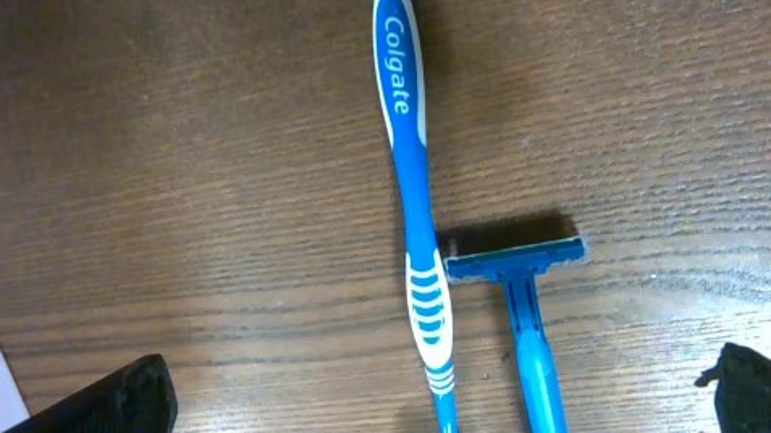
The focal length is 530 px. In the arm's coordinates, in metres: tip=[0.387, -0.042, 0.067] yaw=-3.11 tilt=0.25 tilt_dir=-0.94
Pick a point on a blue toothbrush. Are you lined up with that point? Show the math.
Blue toothbrush: at (401, 128)
Spot straight below the gripper: (455, 261)
Offset right in the picture: about -0.016 m
Offset up in the picture: about 0.040 m
Picture right, in the arm's axes = (cos(yaw), sin(yaw)) = (cos(-3.11), sin(-3.11)) = (-1.000, -0.032)
Picture up, in the arm's axes = (-sin(yaw), cos(yaw)) = (0.032, -1.000)
Move = offset right * picture right + offset up * picture up = -0.016 * (-1.000, -0.032) + 0.040 * (0.032, -1.000) = (0.017, -0.039) m
Target = tip + move = (0.387, -0.042) + (0.017, -0.039) = (0.404, -0.081) m
Distance to move = sqrt(0.017^2 + (-0.039)^2) = 0.043 m
Lined up (within 0.02 m)? 0.043 >= 0.02, so no
